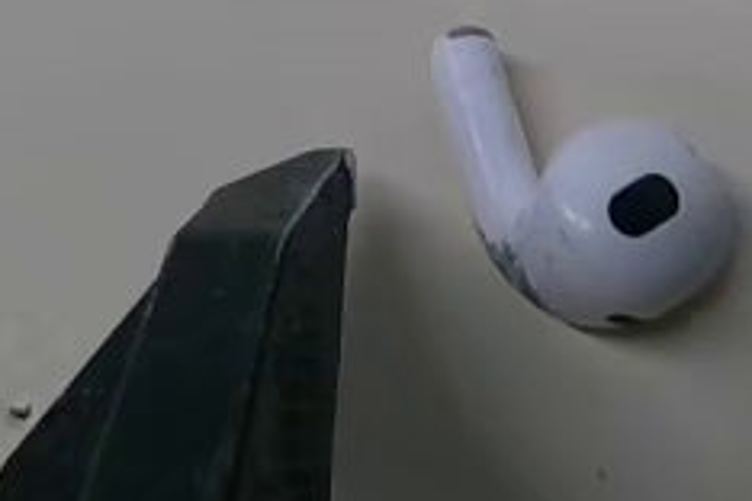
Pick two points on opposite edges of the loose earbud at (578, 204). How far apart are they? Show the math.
Actual size: about 2.5 cm
Endpoints: (453, 139), (718, 278)
Size in the image = sqrt((718 - 453)^2 + (278 - 139)^2) = 299 px
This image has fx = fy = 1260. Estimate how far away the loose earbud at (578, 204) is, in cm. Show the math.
Distance from the camera = focal length * actual size / size in the image = 1260 * 2.5 / 299 = 10.5 cm
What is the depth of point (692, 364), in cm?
9.8
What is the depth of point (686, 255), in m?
0.099
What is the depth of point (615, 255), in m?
0.098
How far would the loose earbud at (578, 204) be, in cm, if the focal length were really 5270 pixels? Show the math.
Distance from the camera = focal length * actual size / size in the image = 5270 * 2.5 / 299 = 44.1 cm
